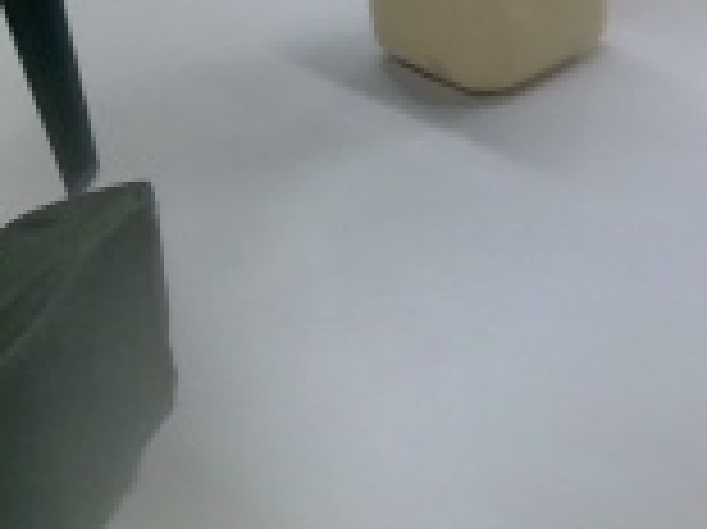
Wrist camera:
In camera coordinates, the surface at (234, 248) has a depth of thirty-three centimetres.
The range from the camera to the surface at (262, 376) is twenty-eight centimetres.
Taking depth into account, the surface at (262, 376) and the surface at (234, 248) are six centimetres apart.
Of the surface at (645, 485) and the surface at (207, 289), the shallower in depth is the surface at (645, 485).
